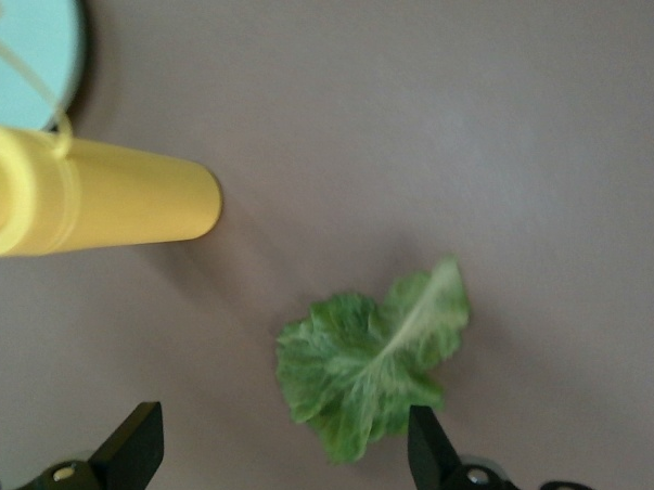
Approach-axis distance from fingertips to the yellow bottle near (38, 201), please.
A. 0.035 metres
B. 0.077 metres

A

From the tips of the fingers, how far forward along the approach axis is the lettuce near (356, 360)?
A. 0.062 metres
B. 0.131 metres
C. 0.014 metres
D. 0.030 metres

B

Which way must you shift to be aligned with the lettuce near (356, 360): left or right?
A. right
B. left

A

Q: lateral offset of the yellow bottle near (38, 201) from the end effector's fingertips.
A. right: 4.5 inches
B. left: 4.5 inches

B

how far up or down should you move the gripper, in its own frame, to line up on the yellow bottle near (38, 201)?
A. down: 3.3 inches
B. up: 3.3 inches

B

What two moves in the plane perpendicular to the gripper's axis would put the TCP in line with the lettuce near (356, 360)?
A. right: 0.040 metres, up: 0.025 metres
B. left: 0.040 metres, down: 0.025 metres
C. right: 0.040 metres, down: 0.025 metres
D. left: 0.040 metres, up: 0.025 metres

C

